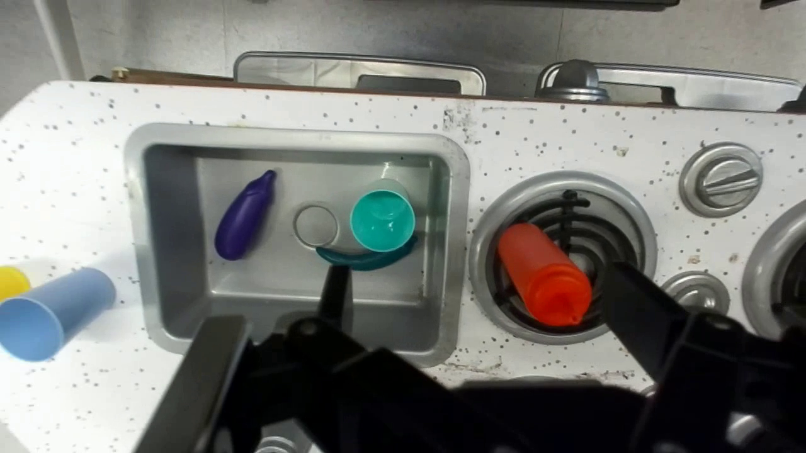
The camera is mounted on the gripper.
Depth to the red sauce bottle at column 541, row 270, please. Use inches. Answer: Roughly 10.1 in
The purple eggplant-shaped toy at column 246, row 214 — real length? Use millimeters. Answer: Roughly 84 mm
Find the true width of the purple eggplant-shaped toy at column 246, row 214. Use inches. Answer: Roughly 1.3 in
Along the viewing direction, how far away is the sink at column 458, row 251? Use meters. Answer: Roughly 0.347 m
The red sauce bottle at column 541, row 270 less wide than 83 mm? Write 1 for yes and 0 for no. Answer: 1
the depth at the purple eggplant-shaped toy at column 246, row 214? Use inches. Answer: Roughly 15.9 in
